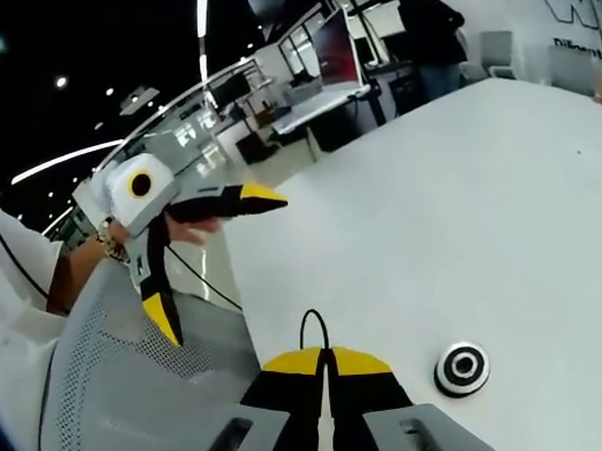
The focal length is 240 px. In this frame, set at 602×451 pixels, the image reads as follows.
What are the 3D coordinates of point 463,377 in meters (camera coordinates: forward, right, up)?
(0.114, 0.108, -0.106)

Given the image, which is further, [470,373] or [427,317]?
[427,317]

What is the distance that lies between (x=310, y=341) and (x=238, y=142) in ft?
11.74

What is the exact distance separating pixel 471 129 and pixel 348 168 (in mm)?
286

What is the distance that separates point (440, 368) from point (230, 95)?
352.8 centimetres

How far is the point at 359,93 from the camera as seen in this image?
0.52 m

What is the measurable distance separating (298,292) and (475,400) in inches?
8.62

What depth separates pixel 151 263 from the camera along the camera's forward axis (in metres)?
0.20

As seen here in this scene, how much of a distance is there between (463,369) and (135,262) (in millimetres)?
289

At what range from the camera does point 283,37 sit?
391.6 cm

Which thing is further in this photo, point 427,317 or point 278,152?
point 278,152

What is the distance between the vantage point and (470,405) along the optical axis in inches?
4.17

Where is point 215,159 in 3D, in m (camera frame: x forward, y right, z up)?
(4.489, -1.725, 1.304)

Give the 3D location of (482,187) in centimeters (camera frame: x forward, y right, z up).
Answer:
(26.1, 24.7, 5.3)

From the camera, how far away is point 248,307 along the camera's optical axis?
0.29m

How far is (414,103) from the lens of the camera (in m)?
1.70

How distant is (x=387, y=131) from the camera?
54.2cm

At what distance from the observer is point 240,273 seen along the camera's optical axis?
360 millimetres

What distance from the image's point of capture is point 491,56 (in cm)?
123.3

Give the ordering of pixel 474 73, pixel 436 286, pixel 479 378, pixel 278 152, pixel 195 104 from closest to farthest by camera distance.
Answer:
pixel 479 378 < pixel 436 286 < pixel 474 73 < pixel 278 152 < pixel 195 104

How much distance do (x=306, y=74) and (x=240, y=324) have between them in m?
5.19

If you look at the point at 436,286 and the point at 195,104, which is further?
the point at 195,104

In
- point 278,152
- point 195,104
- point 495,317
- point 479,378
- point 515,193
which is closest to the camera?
point 479,378
